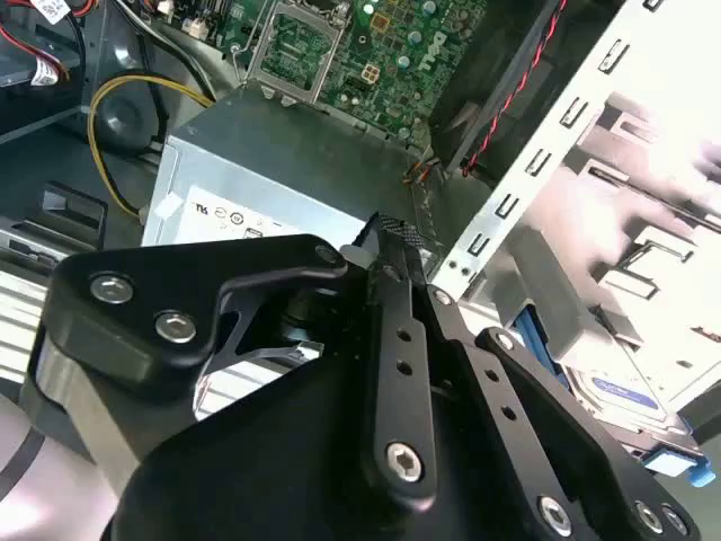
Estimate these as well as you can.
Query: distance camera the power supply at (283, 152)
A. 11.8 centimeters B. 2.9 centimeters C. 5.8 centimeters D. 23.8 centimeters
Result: D
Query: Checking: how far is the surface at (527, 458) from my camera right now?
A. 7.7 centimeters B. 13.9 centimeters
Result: A
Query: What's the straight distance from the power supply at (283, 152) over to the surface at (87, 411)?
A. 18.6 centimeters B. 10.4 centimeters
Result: A
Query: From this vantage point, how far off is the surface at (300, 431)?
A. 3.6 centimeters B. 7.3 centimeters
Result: B
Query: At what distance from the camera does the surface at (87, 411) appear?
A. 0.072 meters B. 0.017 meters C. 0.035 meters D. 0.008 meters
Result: A
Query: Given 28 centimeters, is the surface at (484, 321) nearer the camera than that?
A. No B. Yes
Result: A
